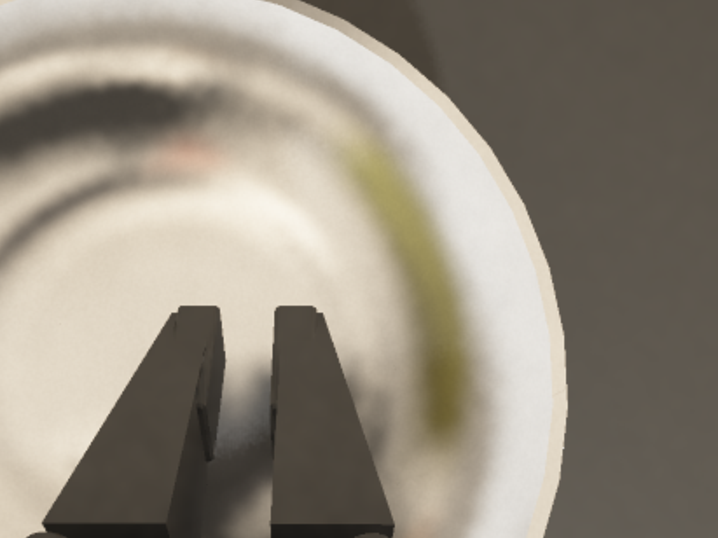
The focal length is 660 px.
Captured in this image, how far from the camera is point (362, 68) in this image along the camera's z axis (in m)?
0.145

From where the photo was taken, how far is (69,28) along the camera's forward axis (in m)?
0.138

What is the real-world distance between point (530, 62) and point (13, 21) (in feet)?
0.454

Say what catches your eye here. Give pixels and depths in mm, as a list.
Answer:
- bowl (65, 245): 156 mm

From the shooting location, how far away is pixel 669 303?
7.43 inches

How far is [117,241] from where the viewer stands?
6.24 inches

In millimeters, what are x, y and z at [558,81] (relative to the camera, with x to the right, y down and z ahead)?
(58, -55, 198)

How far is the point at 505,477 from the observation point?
0.136m

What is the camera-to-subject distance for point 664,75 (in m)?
0.206

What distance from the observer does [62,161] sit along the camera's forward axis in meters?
0.153

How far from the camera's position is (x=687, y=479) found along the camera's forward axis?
17.8 cm

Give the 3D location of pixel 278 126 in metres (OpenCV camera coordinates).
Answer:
(-0.020, -0.035, 0.160)
